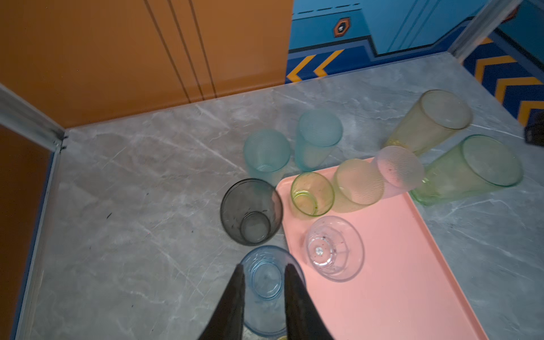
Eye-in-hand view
Which side of the frame, right or left, is free of the tray located at (403, 300)?

left

Does moving the tray located at (403, 300) to the image centre require increasing its x-coordinate?

no

From the wrist camera's view, on which side of the gripper, right or left, could another object sit without sharing the pale blue tumbler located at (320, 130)'s side?

left

